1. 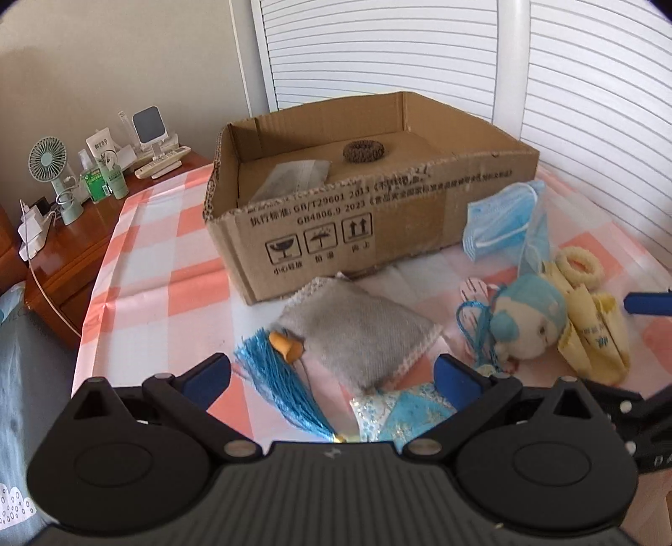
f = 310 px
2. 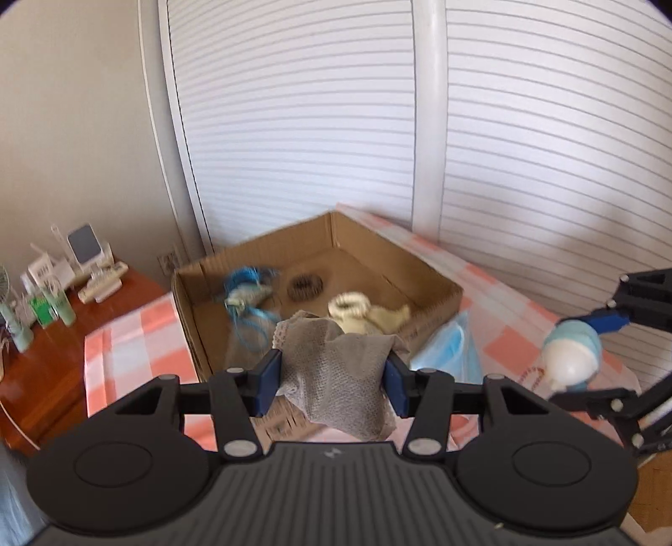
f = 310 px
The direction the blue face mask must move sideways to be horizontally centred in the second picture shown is left.
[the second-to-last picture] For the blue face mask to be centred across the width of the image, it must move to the left.
